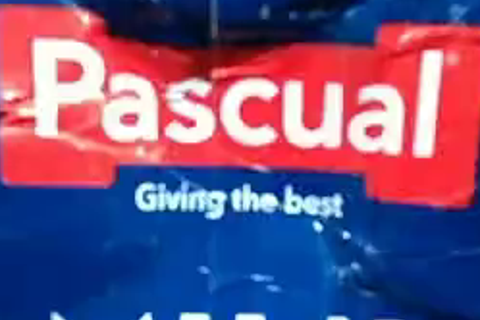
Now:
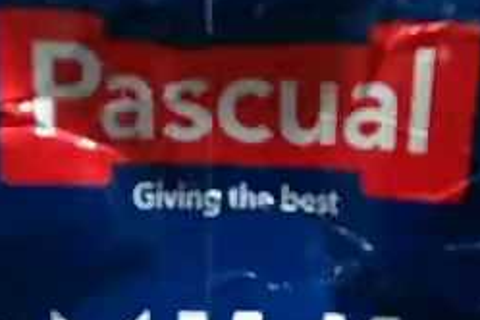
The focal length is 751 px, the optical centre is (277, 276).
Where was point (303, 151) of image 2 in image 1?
moved
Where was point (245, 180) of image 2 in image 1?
moved
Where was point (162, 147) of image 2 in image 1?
moved
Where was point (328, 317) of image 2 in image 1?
moved
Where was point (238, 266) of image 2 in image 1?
moved
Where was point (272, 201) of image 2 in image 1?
moved
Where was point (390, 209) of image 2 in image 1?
moved
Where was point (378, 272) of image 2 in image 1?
moved
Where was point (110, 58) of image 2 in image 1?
moved
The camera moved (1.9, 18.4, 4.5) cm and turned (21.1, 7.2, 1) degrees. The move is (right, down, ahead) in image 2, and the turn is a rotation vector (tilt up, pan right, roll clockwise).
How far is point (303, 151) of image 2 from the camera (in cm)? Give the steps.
Same point in image 1: it moved, so can't triangulate
Depth ≈ 7.6 cm
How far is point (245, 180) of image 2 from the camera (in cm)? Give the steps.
Same point in image 1: it moved, so can't triangulate
Depth ≈ 7.6 cm
